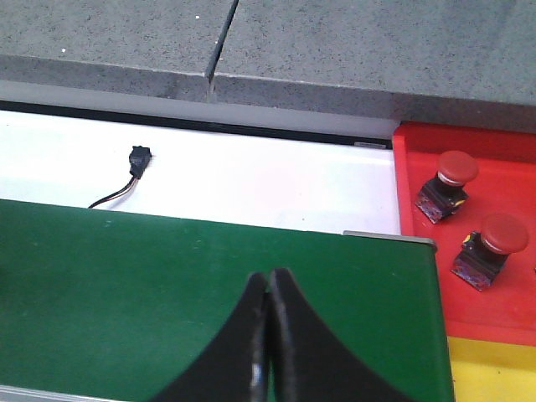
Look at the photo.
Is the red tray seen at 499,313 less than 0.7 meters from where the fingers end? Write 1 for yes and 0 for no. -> 1
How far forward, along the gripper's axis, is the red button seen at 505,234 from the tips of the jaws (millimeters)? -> 215 millimeters
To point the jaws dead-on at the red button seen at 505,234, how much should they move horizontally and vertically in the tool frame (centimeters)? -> Right: 19.5 centimeters, then down: 8.4 centimeters
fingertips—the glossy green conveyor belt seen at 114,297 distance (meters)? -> 0.238 meters
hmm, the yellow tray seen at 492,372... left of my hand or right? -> Right
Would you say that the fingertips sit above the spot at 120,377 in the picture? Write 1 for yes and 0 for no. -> 1
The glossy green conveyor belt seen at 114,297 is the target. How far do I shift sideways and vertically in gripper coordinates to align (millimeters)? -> Left: 120 millimeters, then down: 117 millimeters
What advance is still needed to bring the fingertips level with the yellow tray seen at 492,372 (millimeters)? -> 180 millimeters
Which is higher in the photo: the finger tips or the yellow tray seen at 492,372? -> The finger tips
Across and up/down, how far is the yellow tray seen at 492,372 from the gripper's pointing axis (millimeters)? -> Right: 188 millimeters, then down: 196 millimeters
